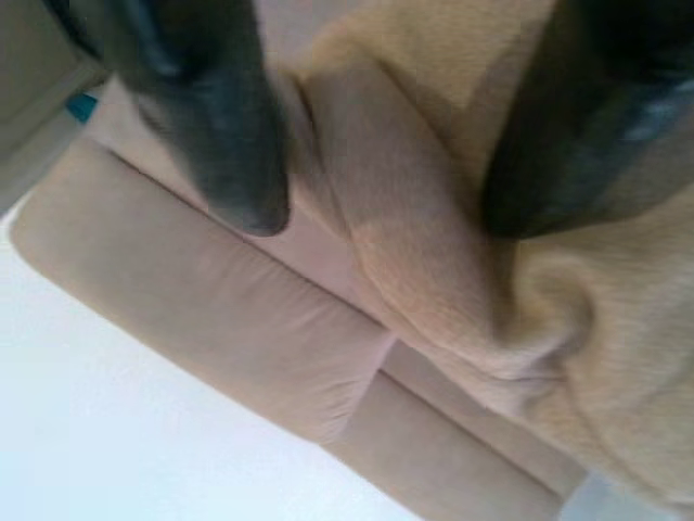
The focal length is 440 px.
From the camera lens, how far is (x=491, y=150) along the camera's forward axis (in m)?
0.09

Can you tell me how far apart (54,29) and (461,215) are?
4.929 ft

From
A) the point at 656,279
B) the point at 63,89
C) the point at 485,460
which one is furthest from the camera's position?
the point at 63,89

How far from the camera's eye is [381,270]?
0.09m

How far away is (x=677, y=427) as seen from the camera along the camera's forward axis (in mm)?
84

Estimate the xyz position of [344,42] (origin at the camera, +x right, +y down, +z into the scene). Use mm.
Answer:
(-1, -49, 101)

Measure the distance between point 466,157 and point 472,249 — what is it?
0.80 inches

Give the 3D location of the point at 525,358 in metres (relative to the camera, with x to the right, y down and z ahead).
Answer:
(0.036, 0.021, 0.089)

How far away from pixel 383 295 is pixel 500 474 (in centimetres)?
90.0

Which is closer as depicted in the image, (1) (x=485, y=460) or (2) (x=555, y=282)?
(2) (x=555, y=282)

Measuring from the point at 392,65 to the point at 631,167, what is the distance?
53 mm

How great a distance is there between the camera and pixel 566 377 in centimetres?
9.2

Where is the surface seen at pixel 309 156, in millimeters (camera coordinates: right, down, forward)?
(-8, -21, 93)

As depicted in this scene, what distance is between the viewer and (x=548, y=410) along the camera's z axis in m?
0.10

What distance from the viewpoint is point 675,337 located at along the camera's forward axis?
81 mm

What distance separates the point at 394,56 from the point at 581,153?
0.162 feet

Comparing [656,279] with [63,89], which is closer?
[656,279]

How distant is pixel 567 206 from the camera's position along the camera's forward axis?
8.0cm

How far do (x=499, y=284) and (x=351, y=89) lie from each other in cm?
5.1

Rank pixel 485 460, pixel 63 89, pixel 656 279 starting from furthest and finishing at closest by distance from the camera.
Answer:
pixel 63 89 > pixel 485 460 > pixel 656 279

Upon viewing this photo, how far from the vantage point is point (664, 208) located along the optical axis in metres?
0.08

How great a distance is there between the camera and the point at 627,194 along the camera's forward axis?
81mm

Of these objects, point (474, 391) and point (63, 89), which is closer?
point (474, 391)
